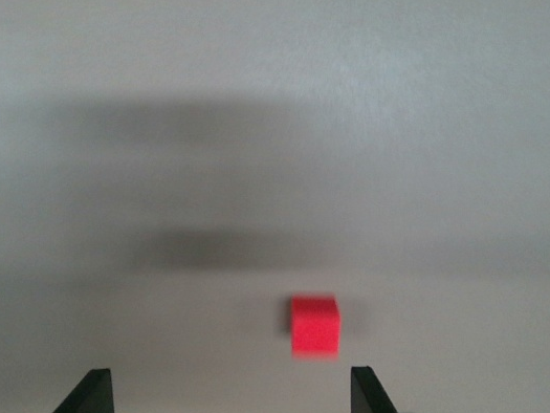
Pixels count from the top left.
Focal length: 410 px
5 inches: is the point at column 363, row 22 farther than that from the camera?

Yes.

What's the camera depth reading for the point at column 195, row 14 in inches? Round it.

About 11 inches.

please estimate depth for the point at column 360, row 178
I need it in inches. Round it.

About 12 inches.

Next, the distance between the point at column 465, row 258 and the point at column 360, row 178. I need it in inches. Round it.

About 4 inches.

What's the distance to the point at column 269, row 153 from the camera position in inches? Round it.

About 12 inches.

Depth estimate for the point at column 465, row 258, please. I need it in inches. Round it.

About 12 inches.

If I'm looking through this camera, how far away is the point at column 275, row 382 in inches? Round it.

About 13 inches.

